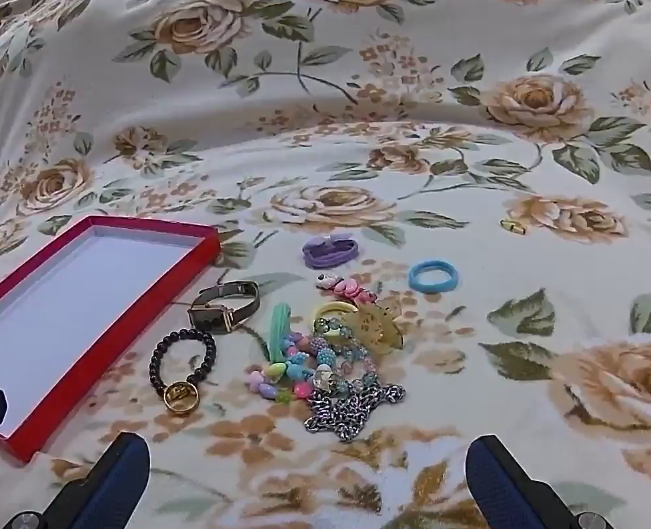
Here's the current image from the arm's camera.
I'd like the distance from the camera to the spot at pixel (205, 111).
64.1 cm
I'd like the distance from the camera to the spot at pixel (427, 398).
24.3 cm
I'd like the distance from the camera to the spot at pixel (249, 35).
61.0 cm
